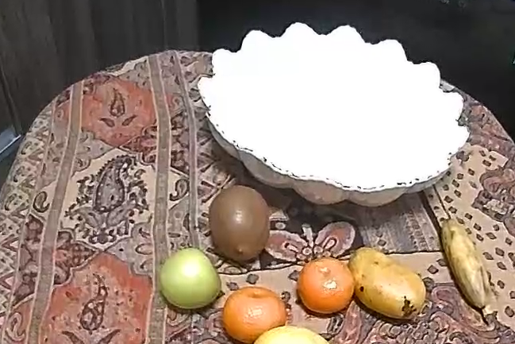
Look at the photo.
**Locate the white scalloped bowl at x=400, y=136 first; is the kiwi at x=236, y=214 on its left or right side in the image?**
left

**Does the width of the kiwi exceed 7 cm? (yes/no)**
no

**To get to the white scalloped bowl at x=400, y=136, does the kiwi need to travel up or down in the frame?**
up

